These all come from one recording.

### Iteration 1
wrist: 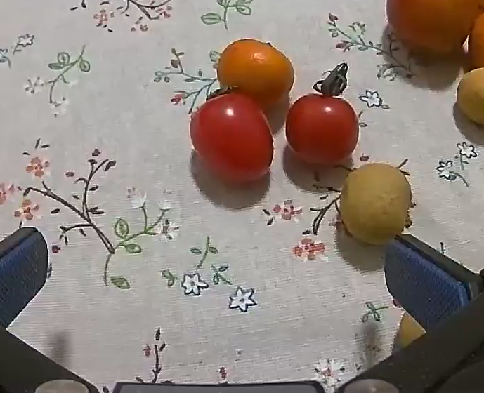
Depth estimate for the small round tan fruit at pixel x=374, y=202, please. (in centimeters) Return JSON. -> {"answer_cm": 18.0}
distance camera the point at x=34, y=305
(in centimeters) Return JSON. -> {"answer_cm": 18.9}
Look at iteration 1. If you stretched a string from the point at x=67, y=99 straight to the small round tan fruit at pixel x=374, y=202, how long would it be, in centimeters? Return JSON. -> {"answer_cm": 14.5}
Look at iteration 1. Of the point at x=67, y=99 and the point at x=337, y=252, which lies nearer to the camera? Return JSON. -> {"answer": "point at x=337, y=252"}

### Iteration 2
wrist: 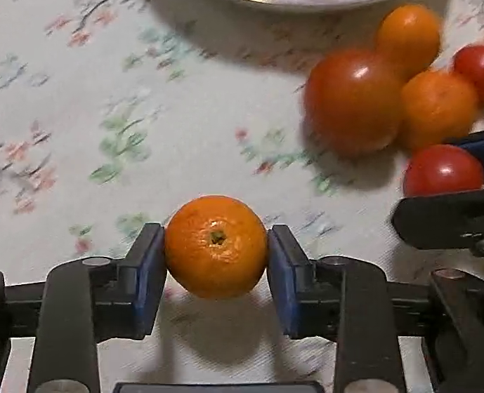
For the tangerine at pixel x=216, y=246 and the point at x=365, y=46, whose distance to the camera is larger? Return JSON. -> {"answer": "point at x=365, y=46"}
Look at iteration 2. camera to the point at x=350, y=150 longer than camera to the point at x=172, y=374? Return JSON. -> {"answer": true}
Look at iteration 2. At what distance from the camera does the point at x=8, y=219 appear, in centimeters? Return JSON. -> {"answer_cm": 20.0}

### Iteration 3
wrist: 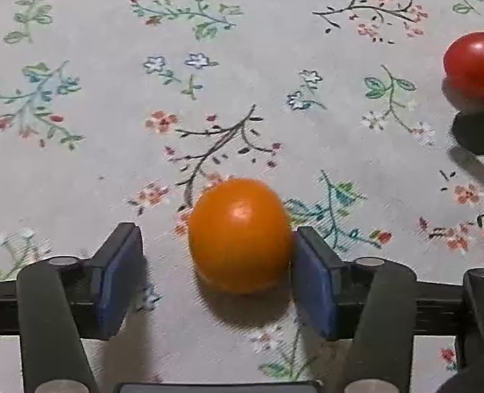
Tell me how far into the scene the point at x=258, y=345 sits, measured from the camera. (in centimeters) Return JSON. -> {"answer_cm": 16.2}
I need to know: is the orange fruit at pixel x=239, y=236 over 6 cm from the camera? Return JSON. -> {"answer": true}
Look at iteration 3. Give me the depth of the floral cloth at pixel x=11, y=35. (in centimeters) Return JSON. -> {"answer_cm": 22.2}
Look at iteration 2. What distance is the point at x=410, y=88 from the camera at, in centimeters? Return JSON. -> {"answer_cm": 21.0}

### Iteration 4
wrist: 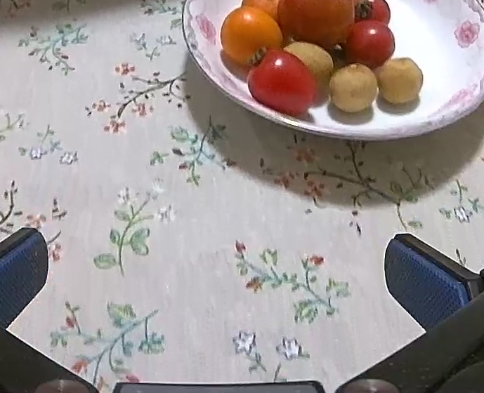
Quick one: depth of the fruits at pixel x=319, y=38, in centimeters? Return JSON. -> {"answer_cm": 26.4}
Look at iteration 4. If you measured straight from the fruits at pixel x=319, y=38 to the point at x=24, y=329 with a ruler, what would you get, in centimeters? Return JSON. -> {"answer_cm": 20.2}
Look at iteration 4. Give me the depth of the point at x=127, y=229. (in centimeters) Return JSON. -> {"answer_cm": 23.8}
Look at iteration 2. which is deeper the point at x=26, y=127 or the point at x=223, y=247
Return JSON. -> {"answer": "point at x=26, y=127"}
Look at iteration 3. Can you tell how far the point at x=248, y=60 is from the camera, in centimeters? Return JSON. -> {"answer_cm": 21.9}
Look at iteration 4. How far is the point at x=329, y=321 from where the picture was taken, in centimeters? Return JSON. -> {"answer_cm": 21.5}
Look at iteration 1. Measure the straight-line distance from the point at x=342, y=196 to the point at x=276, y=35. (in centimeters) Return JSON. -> {"answer_cm": 9.7}
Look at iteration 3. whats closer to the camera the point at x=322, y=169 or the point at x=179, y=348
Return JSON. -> {"answer": "point at x=179, y=348"}
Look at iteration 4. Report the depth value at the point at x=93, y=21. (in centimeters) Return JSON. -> {"answer_cm": 31.9}
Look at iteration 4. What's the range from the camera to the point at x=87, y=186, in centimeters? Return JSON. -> {"answer_cm": 25.1}
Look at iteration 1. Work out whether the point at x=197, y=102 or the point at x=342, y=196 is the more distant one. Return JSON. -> {"answer": "point at x=197, y=102"}
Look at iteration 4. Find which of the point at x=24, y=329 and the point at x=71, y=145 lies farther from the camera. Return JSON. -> {"answer": "point at x=71, y=145"}
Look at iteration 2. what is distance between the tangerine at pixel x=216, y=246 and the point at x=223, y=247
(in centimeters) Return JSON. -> {"answer_cm": 0.2}
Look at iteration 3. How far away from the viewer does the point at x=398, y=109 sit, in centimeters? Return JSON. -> {"answer_cm": 20.9}
